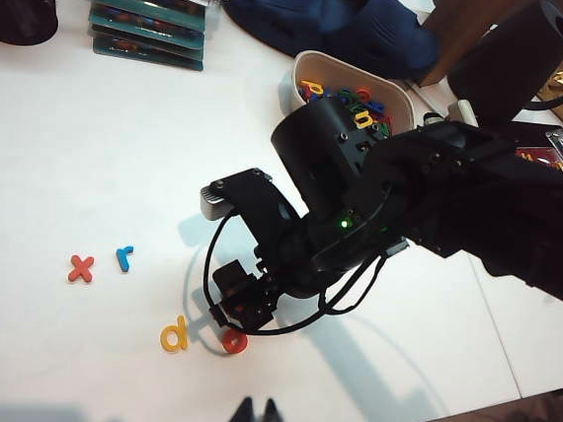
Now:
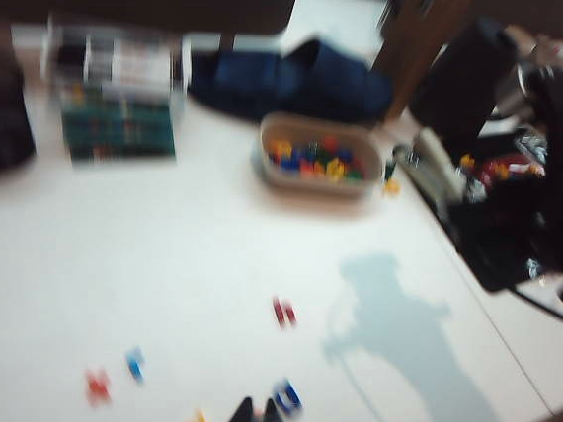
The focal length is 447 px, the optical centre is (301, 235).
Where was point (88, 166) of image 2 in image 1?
[109, 55]
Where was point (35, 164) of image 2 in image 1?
[53, 40]
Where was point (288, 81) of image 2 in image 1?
[335, 16]
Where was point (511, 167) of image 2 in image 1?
[537, 159]
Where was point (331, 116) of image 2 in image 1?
[370, 64]
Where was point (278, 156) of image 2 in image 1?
[307, 94]
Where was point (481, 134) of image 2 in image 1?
[515, 119]
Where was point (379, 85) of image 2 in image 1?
[427, 43]
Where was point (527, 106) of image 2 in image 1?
moved
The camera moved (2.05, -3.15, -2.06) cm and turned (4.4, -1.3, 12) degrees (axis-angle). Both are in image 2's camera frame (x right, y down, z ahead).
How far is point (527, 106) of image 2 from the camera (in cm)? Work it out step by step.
Same point in image 1: it moved, so can't triangulate
Depth by eye: about 29.7 cm
